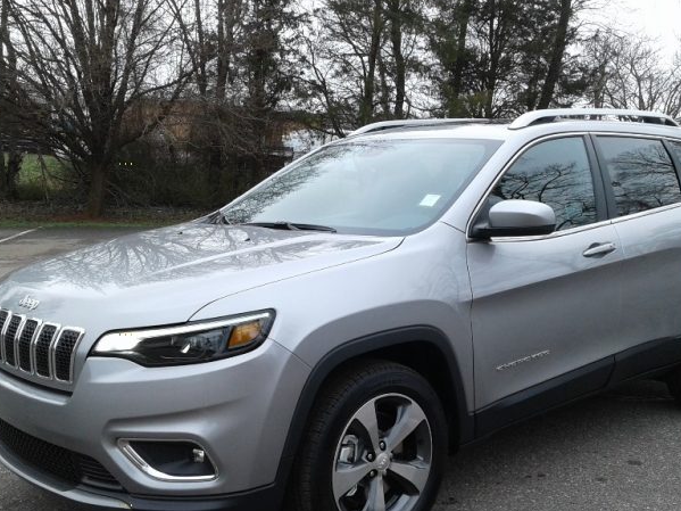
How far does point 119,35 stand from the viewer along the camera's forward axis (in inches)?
754

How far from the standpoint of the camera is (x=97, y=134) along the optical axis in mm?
21268

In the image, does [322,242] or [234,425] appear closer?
[234,425]

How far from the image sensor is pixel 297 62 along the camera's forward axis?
85.6 feet

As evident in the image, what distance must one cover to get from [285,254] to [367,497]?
39.2 inches

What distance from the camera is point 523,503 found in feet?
11.1

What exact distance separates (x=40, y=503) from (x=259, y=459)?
1429mm

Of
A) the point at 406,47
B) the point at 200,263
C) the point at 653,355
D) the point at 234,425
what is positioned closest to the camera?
the point at 234,425

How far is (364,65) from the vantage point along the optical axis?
2670 centimetres

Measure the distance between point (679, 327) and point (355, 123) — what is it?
22469 millimetres

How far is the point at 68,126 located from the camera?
68.5 ft

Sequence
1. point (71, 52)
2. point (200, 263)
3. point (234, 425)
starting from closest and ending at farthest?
1. point (234, 425)
2. point (200, 263)
3. point (71, 52)

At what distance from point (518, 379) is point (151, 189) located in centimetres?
2272

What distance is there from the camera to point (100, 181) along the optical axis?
73.2ft

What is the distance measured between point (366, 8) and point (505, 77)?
582cm

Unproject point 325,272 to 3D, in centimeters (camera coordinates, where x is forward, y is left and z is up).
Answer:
(277, 5, -6)

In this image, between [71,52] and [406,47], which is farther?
[406,47]

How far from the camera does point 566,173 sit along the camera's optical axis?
3877mm

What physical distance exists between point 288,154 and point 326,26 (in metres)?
4.58

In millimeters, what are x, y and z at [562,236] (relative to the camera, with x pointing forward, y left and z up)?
(3636, -1064, 92)

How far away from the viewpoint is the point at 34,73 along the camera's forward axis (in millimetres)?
19214

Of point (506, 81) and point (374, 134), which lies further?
point (506, 81)

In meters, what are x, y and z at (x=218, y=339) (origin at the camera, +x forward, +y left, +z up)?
(2.49, 0.40, -0.28)
